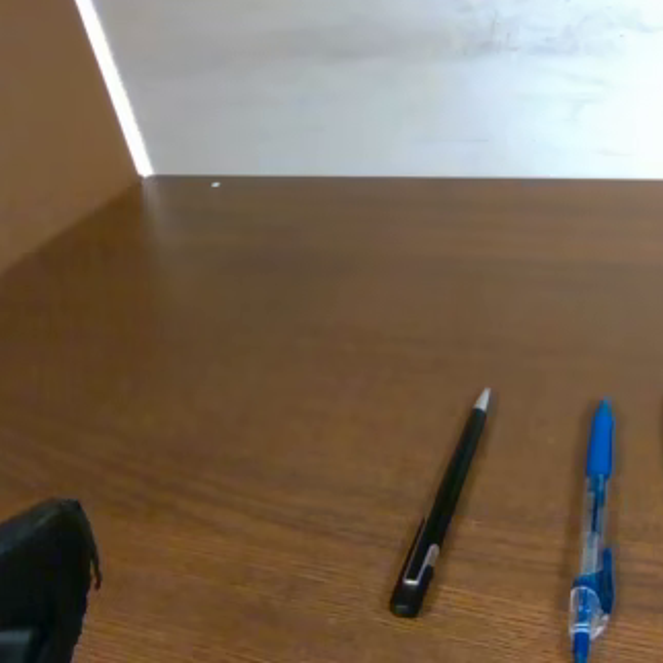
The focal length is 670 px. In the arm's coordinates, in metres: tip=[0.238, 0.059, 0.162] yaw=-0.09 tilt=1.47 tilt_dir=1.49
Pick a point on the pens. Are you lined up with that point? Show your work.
Pens: pixel (444, 503)
Spot straight below the gripper: below the picture
Gap right in the picture ≈ -0.009 m
Gap up in the picture ≈ 0.151 m
Picture right, in the arm's axes = (cos(yaw), sin(yaw)) = (cos(-0.09), sin(-0.09)) = (0.996, -0.090)
Picture up, in the arm's axes = (-sin(yaw), cos(yaw)) = (0.090, 0.996)
Move = gap right × picture right + gap up × picture up = -0.009 × (0.996, -0.090) + 0.151 × (0.090, 0.996) = (0.005, 0.151) m
New position = tip + move = (0.238, 0.059) + (0.005, 0.151) = (0.243, 0.210) m
Length of the move = √(0.005² + 0.151²) = 0.151 m
Lined up (within 0.02 m)? 0.151 ≥ 0.02, so no
